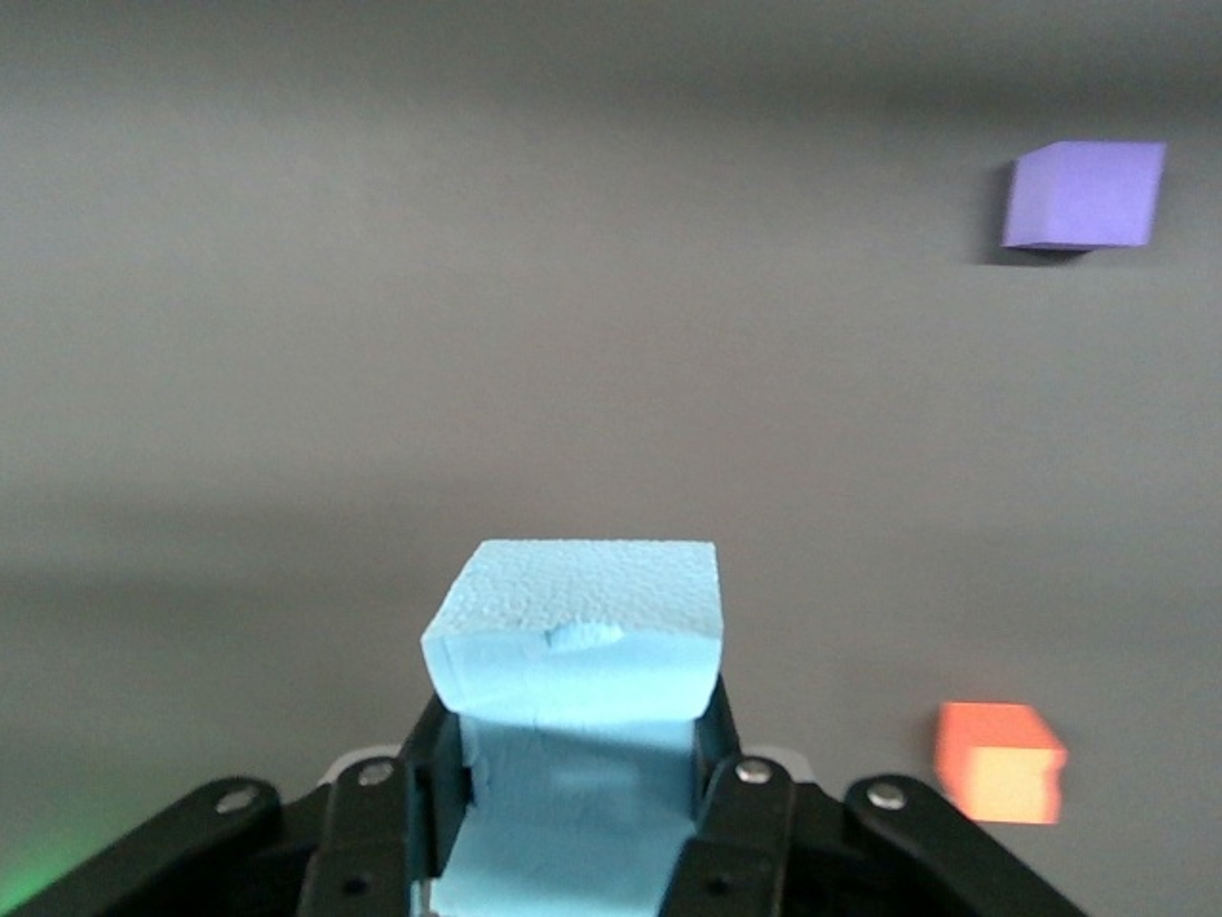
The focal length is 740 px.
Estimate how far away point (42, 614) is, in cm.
66.1
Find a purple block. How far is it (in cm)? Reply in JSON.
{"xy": [1083, 195], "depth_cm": 45.0}
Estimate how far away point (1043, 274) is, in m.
0.52
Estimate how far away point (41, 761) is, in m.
0.70
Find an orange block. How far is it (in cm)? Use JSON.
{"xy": [999, 753], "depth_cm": 53.5}
